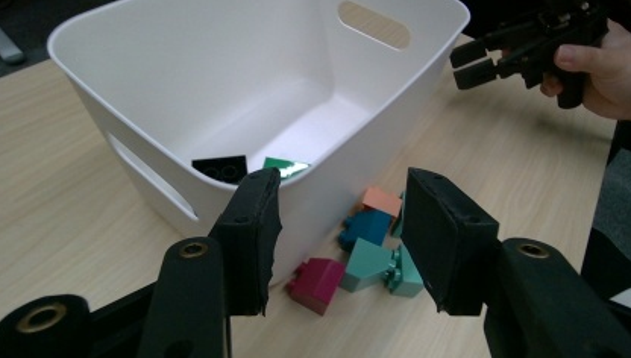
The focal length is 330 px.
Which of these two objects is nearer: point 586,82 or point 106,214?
point 106,214

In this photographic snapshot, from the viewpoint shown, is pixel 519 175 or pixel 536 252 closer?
pixel 536 252

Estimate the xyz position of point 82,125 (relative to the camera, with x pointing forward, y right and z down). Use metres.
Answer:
(0.341, -0.243, -0.056)

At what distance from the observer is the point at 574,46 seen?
11.96 inches

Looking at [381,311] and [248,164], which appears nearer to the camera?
[381,311]

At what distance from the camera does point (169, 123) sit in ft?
0.966

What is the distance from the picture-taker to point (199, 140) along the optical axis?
329 millimetres

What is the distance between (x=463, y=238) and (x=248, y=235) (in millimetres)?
47

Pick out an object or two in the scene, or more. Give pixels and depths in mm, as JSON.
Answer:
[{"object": "black brick", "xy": [220, 169], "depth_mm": 290}, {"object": "maroon brick", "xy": [316, 282], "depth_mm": 237}]

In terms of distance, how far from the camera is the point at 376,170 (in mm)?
294

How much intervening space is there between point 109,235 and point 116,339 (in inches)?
9.84

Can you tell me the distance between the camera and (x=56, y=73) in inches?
15.17

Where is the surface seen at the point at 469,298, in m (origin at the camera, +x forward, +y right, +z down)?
(0.076, 0.036, 0.028)

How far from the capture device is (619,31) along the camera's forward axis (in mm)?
316

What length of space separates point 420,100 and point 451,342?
0.608 ft

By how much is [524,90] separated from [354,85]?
10.37 inches

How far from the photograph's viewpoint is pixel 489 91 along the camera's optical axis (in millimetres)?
450

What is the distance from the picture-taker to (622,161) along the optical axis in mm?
1292
